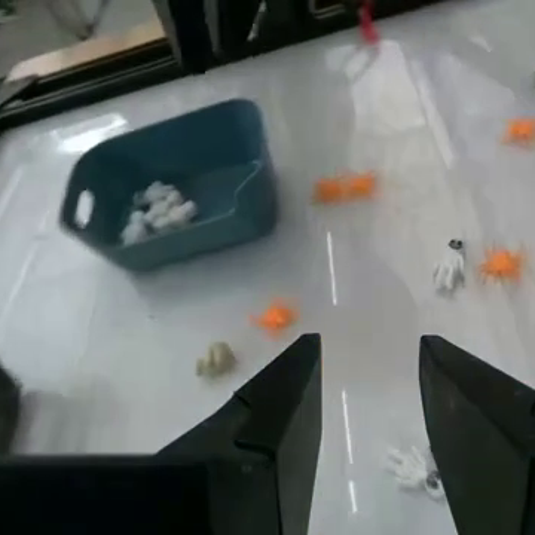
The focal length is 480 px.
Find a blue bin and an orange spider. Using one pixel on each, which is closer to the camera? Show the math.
Blue bin: pixel (199, 150), depth ≈ 39.4 cm
Orange spider: pixel (504, 262), depth ≈ 29.5 cm
Compare the depths: 29.5 < 39.4
Closer: orange spider
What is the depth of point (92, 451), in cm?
29.0
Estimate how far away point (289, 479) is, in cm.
6.5
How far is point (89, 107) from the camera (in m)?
0.541
